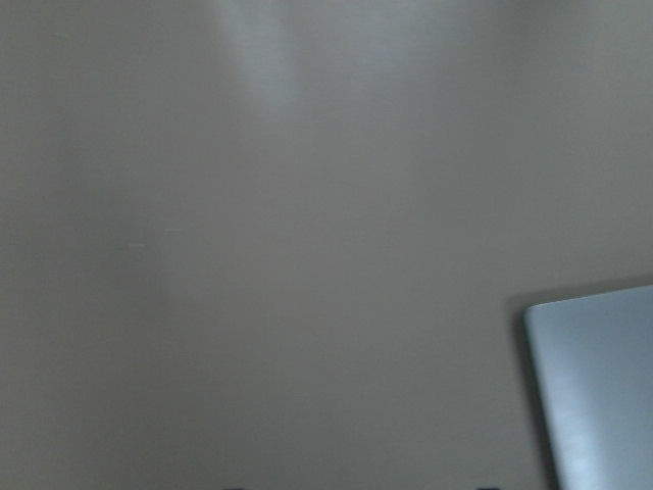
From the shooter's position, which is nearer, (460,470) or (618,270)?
(460,470)

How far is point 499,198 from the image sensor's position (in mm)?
358

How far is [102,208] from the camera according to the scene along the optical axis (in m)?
0.327

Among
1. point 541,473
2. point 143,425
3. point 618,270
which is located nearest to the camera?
point 143,425

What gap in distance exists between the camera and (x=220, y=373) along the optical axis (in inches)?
12.75

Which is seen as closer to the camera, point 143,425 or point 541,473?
point 143,425

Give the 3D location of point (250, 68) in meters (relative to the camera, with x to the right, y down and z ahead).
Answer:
(-0.056, -0.131, 0.349)

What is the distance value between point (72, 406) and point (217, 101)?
23.0cm

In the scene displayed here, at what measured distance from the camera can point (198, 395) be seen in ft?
1.053

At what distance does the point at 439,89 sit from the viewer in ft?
1.190

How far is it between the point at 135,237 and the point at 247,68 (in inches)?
5.75

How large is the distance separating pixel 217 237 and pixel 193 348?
7.8 cm

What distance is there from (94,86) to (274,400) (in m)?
0.255

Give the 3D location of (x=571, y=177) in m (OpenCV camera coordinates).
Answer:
(0.189, -0.055, 0.366)

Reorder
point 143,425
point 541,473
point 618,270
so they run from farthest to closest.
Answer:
point 618,270
point 541,473
point 143,425

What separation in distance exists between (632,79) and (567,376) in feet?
0.799

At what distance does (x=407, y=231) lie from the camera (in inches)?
13.70

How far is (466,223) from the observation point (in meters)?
0.353

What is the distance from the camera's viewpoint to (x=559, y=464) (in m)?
0.340

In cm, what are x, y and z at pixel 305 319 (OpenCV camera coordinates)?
(-1.5, 5.0, 33.4)

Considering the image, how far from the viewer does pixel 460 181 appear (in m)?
0.356

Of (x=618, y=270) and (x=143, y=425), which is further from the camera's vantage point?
(x=618, y=270)

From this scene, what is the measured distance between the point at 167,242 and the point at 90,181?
0.224ft
